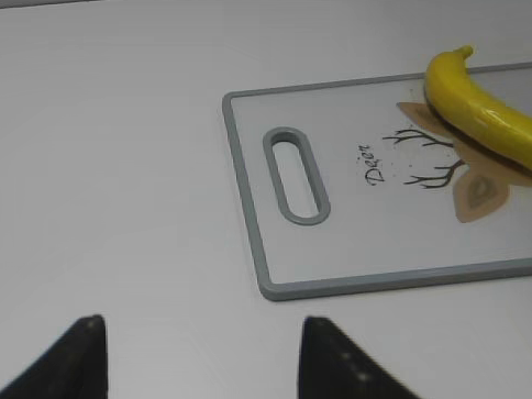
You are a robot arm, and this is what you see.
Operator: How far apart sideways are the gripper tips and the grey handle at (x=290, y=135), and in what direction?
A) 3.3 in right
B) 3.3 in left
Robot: A
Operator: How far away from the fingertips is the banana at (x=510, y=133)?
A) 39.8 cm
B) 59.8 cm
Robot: A
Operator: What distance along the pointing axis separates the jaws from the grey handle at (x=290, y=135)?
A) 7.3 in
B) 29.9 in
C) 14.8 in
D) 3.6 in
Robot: C
